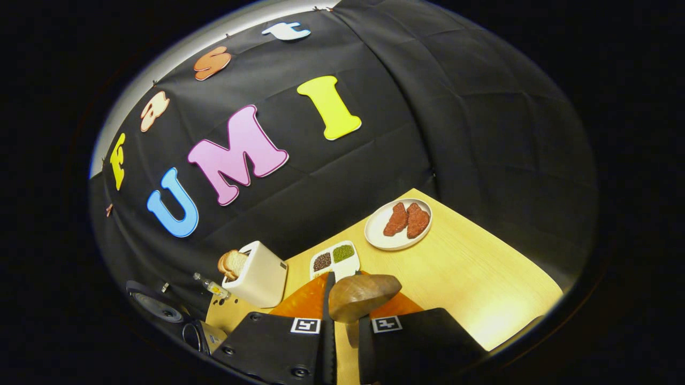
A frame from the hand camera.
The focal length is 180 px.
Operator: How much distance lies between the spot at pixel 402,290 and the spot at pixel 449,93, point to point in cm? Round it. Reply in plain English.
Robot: 81 centimeters or so.
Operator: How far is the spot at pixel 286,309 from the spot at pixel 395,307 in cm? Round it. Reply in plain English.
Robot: 7 centimeters or so.
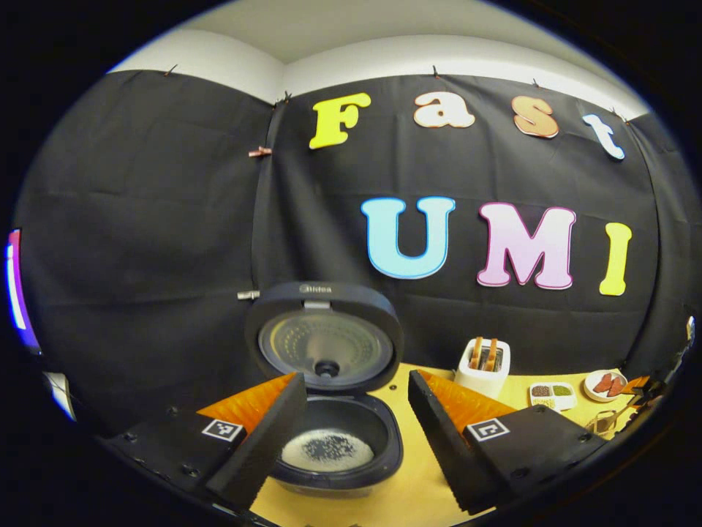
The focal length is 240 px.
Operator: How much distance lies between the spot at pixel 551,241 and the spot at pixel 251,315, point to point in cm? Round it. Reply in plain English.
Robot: 83 centimeters or so.
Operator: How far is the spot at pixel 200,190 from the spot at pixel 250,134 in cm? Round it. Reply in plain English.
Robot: 44 centimeters or so.
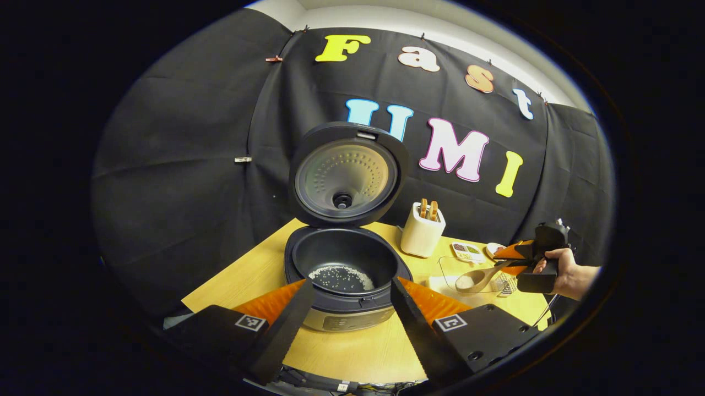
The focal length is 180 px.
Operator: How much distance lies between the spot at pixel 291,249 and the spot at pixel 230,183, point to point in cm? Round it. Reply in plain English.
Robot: 72 centimeters or so.
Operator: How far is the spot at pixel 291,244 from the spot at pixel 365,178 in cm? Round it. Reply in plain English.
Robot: 21 centimeters or so.
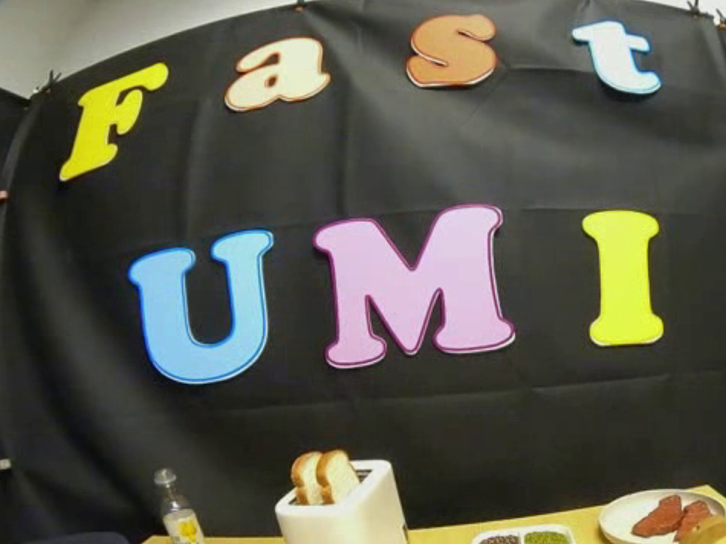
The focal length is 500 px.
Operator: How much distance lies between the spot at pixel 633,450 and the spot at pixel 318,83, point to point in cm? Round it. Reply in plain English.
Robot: 111 centimeters or so.
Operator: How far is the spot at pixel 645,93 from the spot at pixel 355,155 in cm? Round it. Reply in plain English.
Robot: 68 centimeters or so.
